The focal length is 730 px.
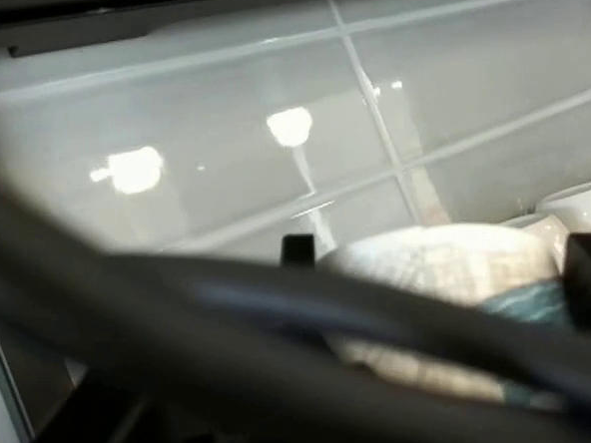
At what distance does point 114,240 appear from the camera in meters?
0.397

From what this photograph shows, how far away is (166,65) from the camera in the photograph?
0.433m

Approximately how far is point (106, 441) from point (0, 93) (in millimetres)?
321

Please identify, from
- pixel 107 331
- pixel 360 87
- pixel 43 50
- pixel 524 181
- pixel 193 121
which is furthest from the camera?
pixel 524 181

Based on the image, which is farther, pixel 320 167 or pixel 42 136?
pixel 320 167

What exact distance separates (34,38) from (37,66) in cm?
3.5

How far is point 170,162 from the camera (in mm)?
423

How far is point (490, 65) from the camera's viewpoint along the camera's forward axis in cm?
59.5

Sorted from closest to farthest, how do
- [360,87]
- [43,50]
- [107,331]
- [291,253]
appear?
1. [107,331]
2. [291,253]
3. [43,50]
4. [360,87]

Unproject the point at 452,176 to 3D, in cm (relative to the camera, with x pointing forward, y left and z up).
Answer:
(54.2, -11.7, 3.4)

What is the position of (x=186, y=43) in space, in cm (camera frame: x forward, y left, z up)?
(44.2, 6.6, 10.8)

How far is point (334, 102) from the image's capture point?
498mm

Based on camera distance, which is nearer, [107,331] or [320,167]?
[107,331]

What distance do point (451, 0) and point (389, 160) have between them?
0.545ft

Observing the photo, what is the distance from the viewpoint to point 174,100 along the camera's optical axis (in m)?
0.431

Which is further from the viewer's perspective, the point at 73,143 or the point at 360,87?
the point at 360,87

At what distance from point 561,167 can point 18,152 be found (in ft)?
1.425

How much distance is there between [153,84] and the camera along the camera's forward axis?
42.5 cm

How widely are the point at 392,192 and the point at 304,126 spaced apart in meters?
0.080

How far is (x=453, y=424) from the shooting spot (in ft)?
0.280

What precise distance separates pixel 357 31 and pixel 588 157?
25.4 cm

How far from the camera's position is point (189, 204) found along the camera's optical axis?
425 mm

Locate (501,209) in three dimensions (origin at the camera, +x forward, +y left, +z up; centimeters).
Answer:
(56.0, -15.9, 1.0)
